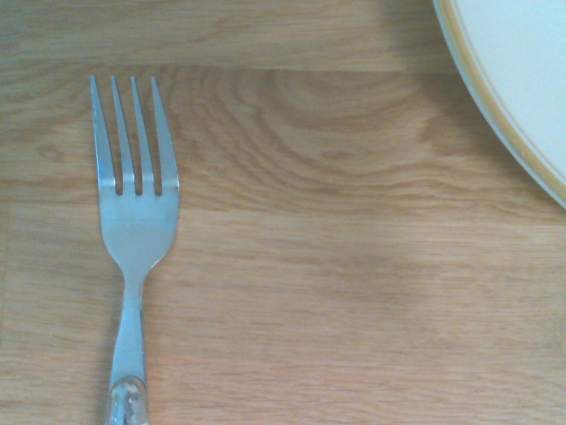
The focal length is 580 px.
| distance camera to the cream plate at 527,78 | 18.5 centimeters |
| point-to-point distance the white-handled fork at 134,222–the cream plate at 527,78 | 13.8 centimeters |
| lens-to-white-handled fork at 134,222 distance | 20.1 centimeters |
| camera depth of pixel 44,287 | 20.5 centimeters |
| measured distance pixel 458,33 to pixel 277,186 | 7.7 centimeters |
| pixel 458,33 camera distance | 18.1 centimeters |
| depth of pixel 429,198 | 20.5 centimeters |
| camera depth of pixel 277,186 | 20.6 centimeters |
